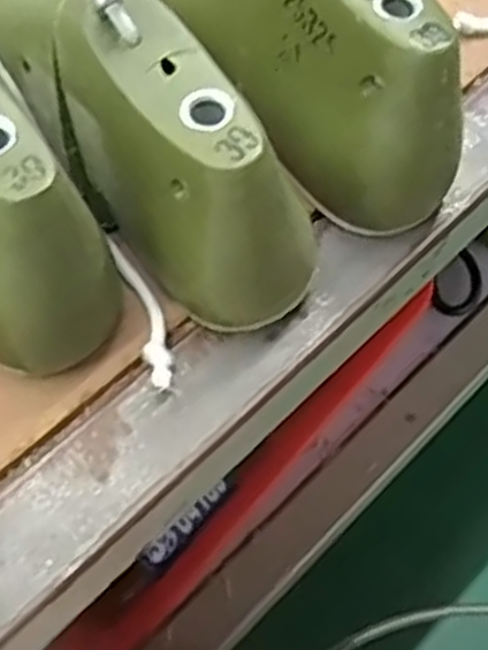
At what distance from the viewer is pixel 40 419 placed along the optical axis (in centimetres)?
30.6

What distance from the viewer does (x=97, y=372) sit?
31.7 cm

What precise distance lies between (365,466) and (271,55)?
1.479ft

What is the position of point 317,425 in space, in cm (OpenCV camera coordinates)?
(5.9, 8.1, 71.7)

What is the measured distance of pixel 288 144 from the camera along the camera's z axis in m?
0.342

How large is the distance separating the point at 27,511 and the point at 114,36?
15.8 cm

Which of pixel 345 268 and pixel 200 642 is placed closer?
pixel 345 268

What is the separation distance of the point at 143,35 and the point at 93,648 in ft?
1.566

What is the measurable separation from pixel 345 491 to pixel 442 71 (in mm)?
478

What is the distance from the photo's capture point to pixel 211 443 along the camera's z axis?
30.2 cm

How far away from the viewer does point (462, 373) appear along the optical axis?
763 mm

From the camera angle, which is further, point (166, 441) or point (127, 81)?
point (166, 441)

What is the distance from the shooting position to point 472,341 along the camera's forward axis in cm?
77.2

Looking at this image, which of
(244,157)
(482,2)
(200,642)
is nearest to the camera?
(244,157)

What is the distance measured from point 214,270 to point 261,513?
0.431m

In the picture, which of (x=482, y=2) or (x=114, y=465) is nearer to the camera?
(x=114, y=465)

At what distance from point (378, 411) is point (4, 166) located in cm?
53.0

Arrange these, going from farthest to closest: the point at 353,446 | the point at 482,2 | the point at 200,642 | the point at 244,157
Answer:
1. the point at 353,446
2. the point at 200,642
3. the point at 482,2
4. the point at 244,157

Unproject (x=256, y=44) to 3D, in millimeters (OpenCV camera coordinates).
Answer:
(5, -111, 336)

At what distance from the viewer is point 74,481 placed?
0.295 m

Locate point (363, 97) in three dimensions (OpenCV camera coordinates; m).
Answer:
(0.042, -0.081, 0.303)

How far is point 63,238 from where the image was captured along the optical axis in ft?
0.871

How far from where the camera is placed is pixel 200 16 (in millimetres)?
355
